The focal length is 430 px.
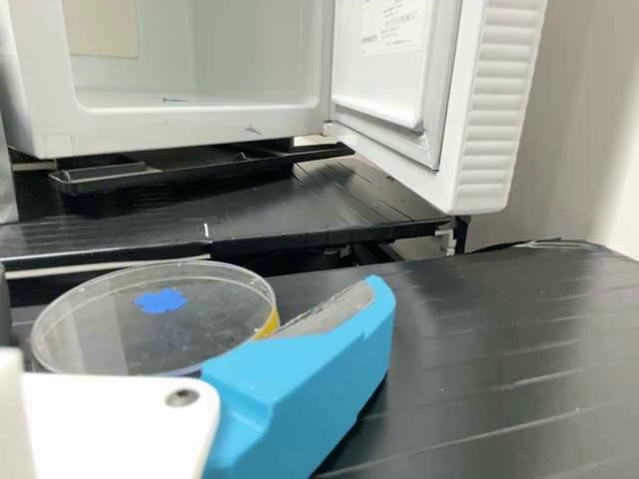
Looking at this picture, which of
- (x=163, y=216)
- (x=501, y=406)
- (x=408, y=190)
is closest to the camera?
(x=501, y=406)

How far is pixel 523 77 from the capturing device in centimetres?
22.2

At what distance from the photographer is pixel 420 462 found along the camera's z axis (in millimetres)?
129

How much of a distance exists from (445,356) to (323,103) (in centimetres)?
40.8

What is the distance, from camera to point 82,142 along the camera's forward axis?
347mm

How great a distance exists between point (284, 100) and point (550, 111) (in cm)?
31.1

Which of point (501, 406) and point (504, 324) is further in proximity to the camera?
point (504, 324)

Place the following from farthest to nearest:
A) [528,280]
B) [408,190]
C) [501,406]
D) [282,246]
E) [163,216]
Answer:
[408,190]
[163,216]
[282,246]
[528,280]
[501,406]

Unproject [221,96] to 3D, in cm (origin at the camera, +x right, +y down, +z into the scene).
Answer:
(-14.8, -20.7, 63.2)

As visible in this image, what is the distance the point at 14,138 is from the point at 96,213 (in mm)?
82

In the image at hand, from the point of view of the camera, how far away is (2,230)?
0.31 m

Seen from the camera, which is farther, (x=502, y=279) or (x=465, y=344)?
(x=502, y=279)

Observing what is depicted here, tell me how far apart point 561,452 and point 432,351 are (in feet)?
0.18

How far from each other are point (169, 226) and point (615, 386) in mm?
281

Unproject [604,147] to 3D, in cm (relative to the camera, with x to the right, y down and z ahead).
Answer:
(19.6, -6.4, 30.7)

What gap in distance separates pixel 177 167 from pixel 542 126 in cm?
31.7

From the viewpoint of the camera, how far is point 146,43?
618 mm

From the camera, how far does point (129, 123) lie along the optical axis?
0.37m

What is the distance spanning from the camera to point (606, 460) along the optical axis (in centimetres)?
13.0

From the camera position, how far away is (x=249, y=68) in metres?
0.58

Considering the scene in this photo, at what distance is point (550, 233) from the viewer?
0.36 m

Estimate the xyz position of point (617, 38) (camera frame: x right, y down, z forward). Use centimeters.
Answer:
(19.4, -13.3, 29.1)
